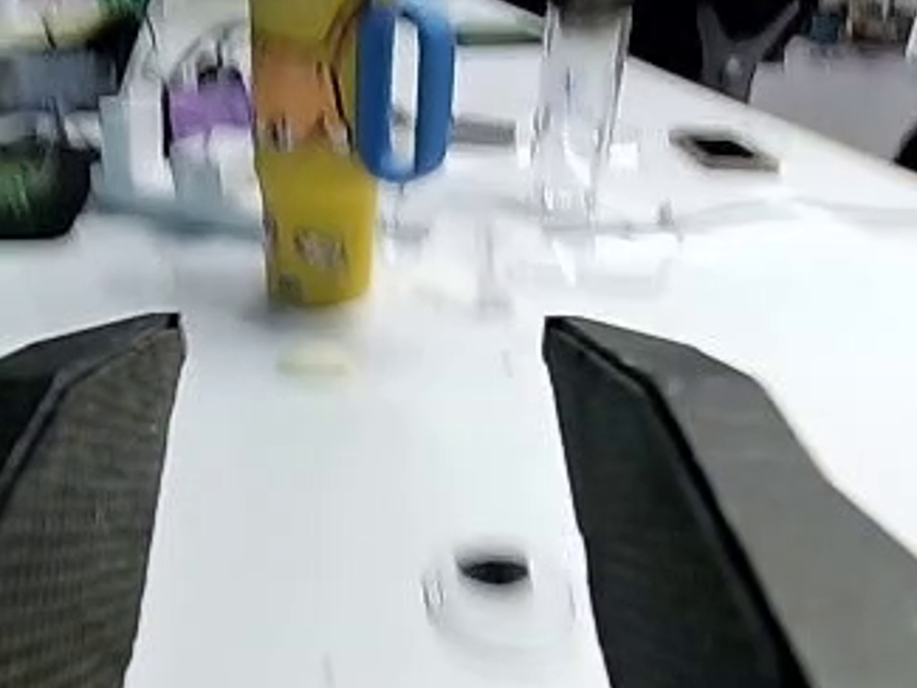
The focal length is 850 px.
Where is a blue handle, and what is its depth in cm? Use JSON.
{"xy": [382, 15], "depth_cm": 44.0}
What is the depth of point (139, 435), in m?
0.086
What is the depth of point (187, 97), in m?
0.701
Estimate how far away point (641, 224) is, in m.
0.671
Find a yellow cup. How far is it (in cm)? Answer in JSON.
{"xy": [325, 7], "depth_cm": 44.3}
